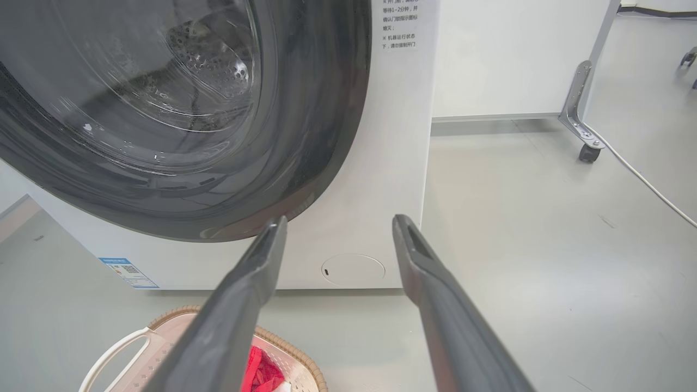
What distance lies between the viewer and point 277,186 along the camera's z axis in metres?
0.33

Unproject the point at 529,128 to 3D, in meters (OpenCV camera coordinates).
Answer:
(0.691, -0.335, 0.998)

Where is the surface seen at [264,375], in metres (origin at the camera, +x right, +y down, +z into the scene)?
(-0.123, 0.235, 0.384)

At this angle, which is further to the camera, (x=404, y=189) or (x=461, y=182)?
(x=461, y=182)

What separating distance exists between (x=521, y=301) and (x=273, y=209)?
0.49 meters

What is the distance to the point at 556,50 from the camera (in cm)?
73.9

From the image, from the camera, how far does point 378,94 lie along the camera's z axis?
0.924 ft

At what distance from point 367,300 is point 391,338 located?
93 millimetres

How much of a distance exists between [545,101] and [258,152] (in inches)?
37.86

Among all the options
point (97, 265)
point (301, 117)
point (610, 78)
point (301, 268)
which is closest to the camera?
point (301, 117)

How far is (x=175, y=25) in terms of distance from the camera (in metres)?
0.28

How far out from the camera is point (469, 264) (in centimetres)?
57.9

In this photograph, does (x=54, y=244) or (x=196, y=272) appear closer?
(x=196, y=272)

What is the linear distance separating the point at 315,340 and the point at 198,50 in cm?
48.7

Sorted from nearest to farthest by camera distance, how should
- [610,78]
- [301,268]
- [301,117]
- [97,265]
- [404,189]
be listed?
[301,117] < [404,189] < [301,268] < [97,265] < [610,78]

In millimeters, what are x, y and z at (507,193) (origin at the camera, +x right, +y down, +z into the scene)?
(447, -63, 737)

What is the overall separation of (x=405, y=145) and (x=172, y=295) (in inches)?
24.66

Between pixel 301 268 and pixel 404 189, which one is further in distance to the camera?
pixel 301 268

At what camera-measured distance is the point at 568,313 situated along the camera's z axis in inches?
18.37

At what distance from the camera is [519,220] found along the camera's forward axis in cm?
65.3

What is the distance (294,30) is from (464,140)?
3.001 ft

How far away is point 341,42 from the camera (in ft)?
0.77

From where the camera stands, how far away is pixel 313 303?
56.5 cm
